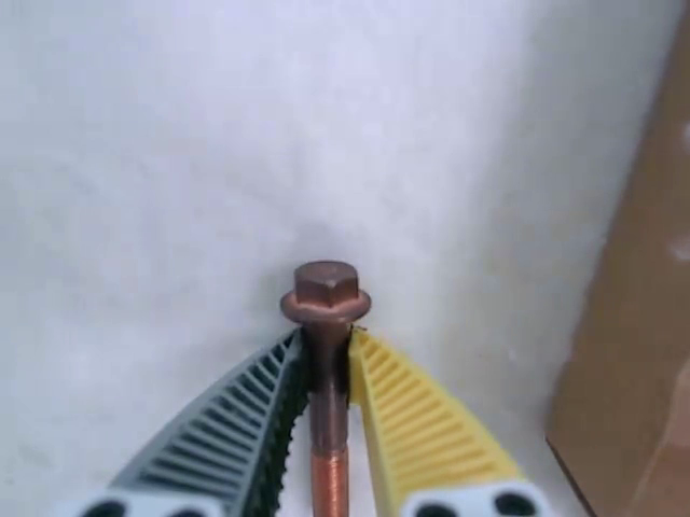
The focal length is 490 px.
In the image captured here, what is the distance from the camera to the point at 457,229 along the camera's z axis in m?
0.128

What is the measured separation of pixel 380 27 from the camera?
0.117 m

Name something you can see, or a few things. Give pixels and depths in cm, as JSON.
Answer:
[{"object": "copper bolt", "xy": [326, 293], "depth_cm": 11.7}]

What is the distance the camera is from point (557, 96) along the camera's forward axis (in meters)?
0.121

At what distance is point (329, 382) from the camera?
12.3cm

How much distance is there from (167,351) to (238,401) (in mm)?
47

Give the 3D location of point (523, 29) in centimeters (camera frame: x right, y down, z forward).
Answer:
(4.3, -5.6, 11.8)

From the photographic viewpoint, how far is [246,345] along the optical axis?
13.4 centimetres

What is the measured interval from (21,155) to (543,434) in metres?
0.160

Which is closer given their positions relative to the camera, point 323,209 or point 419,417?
point 419,417

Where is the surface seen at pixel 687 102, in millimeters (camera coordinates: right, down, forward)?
(80, -37, 114)

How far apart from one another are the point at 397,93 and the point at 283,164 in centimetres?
3.3

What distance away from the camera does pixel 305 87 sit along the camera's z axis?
0.120 metres

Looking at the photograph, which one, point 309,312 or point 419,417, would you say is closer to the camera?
point 419,417

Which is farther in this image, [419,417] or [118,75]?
[118,75]

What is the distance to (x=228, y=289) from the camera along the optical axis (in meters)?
0.130

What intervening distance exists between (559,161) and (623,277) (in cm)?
3.4

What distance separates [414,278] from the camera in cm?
13.0
